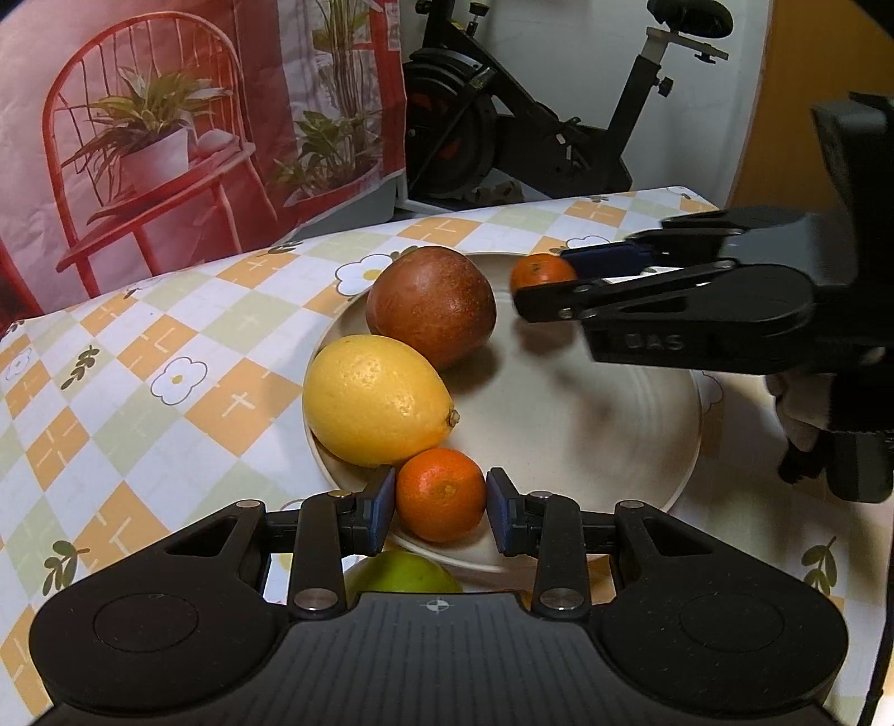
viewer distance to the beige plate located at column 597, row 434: 20 cm
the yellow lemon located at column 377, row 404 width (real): 6 cm
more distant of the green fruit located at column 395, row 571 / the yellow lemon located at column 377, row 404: The yellow lemon
